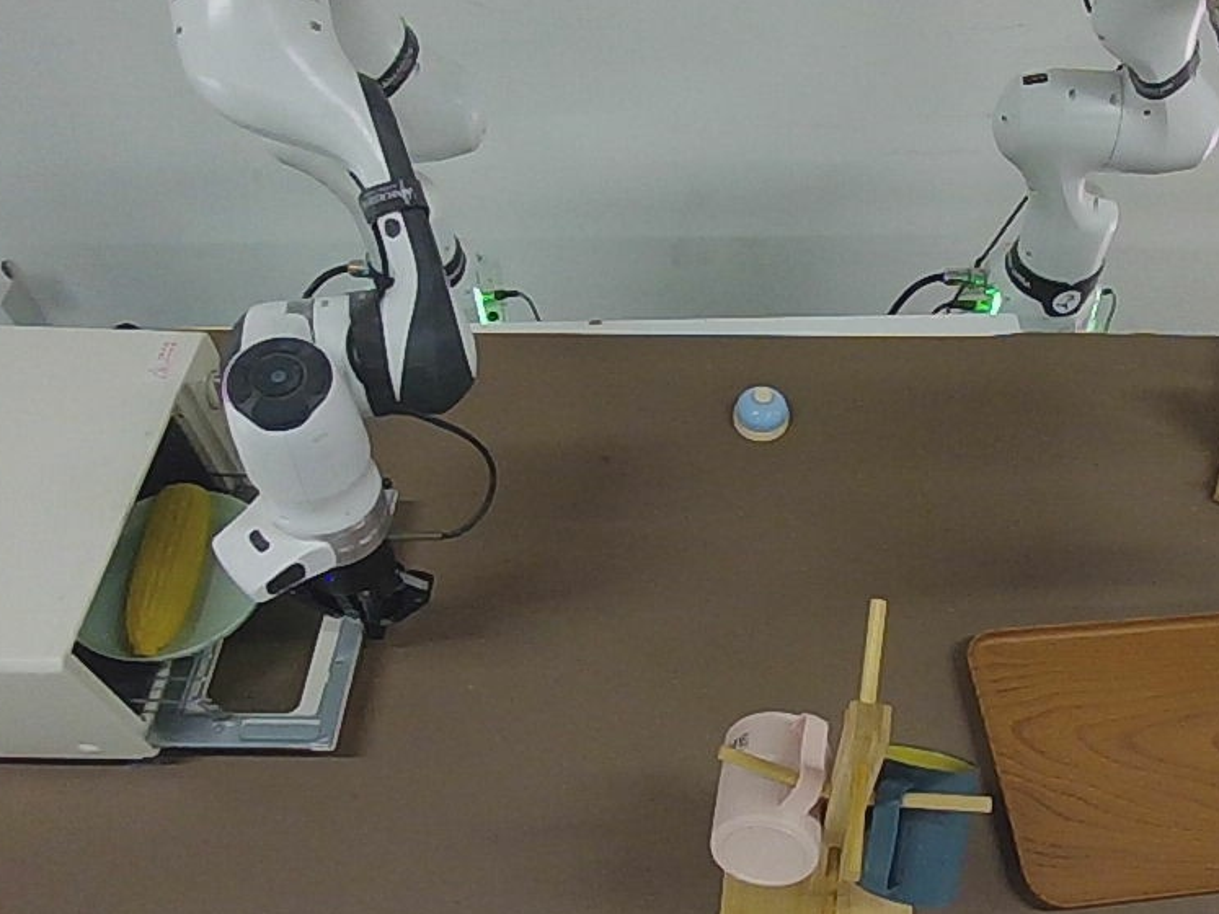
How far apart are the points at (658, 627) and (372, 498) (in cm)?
33.0
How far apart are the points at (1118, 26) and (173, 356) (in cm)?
98.4
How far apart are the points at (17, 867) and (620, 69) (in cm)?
134.6
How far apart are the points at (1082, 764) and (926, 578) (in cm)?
23.9
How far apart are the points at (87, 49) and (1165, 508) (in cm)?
169.6
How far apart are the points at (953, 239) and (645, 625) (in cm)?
123.2
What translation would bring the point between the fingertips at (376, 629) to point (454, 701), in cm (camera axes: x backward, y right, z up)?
1.5, 8.0, -6.7
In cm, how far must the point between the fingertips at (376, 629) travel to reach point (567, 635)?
18.2
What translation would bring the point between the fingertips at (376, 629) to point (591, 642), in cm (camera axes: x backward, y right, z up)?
-2.4, 20.4, -1.5
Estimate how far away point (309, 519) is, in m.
0.743
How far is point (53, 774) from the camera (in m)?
0.900
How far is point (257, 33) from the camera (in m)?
0.703
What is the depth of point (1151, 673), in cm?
97.3
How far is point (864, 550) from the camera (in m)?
1.065
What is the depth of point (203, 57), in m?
0.707
